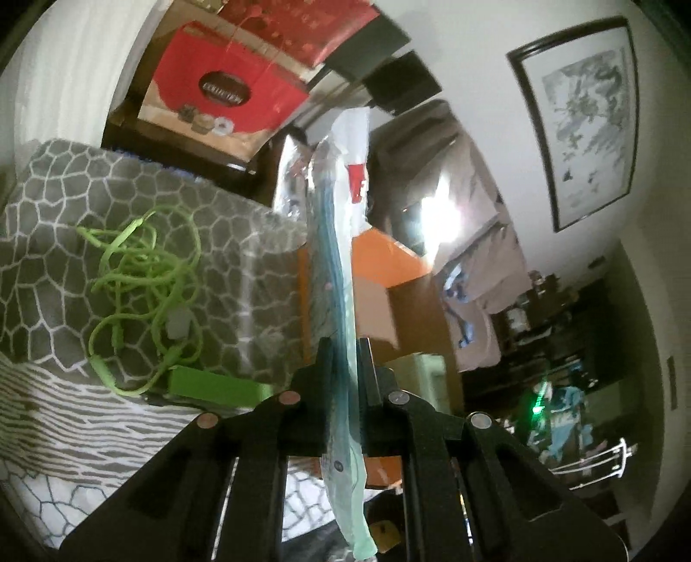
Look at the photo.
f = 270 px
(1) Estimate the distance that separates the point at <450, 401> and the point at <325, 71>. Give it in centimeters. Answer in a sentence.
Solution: As the crow flies, the point at <450, 401> to the point at <325, 71> is 87.7 centimeters.
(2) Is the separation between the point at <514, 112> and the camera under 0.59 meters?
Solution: No.
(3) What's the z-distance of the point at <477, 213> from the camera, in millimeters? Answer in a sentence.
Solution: The point at <477, 213> lies at roughly 1145 millimeters from the camera.
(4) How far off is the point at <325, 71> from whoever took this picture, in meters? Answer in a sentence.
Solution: The point at <325, 71> has a depth from the camera of 0.615 meters.
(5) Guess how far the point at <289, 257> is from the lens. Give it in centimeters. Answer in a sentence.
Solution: Looking through the camera, the point at <289, 257> is about 34.4 centimeters away.
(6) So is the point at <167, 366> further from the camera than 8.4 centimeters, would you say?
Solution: Yes.
